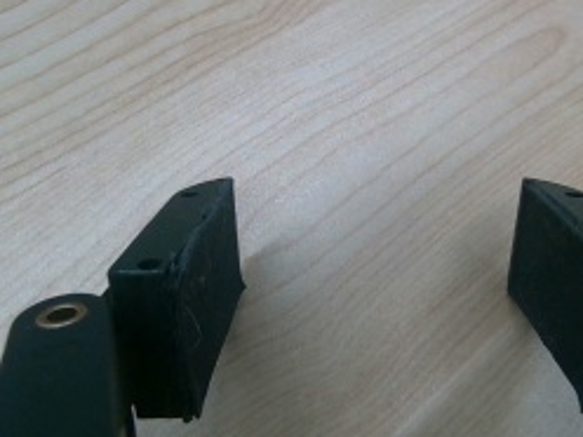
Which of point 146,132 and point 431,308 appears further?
point 146,132

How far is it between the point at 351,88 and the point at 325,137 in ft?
0.053

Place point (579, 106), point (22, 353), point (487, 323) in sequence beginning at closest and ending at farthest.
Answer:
point (22, 353), point (487, 323), point (579, 106)

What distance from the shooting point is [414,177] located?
4.59 inches

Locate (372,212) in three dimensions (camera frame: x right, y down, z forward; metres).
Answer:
(0.018, -0.001, 0.114)

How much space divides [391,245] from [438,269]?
0.037 feet

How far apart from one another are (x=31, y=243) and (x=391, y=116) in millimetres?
86

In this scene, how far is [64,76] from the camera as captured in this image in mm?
137

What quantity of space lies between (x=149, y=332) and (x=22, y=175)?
0.074 m

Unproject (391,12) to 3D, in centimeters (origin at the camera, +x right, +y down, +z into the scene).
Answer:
(2.8, -5.6, 14.0)

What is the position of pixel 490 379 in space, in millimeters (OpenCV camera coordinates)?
(39, 32, 95)

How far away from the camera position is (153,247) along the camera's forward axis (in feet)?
0.238

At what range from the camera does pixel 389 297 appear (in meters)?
0.105

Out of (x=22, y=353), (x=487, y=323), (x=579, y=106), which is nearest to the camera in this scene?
(x=22, y=353)

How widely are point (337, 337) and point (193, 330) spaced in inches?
1.45

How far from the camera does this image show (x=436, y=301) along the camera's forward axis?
0.339 feet

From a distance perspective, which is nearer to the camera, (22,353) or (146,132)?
(22,353)

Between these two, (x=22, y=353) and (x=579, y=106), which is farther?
(x=579, y=106)

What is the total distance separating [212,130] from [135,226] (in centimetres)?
3.0

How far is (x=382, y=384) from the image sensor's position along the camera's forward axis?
0.318 feet

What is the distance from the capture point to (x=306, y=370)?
10.0cm

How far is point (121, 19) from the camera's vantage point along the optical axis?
0.144m

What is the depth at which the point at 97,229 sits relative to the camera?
0.383 ft
